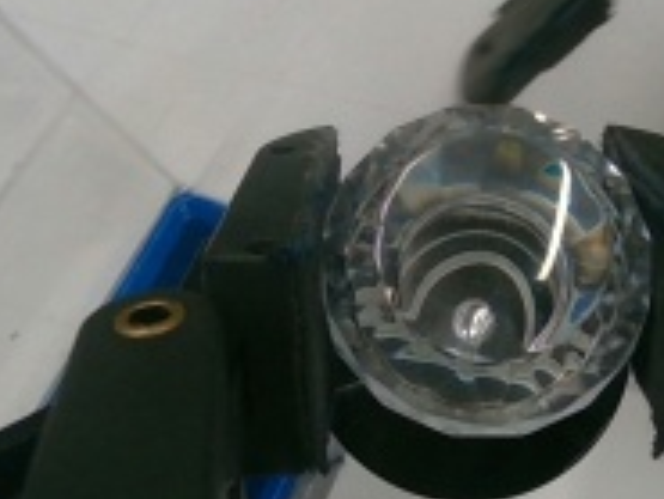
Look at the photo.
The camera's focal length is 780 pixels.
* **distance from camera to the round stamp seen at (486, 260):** 9.6 centimeters
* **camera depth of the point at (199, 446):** 6.3 centimeters
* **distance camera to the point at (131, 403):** 6.9 centimeters
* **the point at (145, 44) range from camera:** 34.0 centimeters
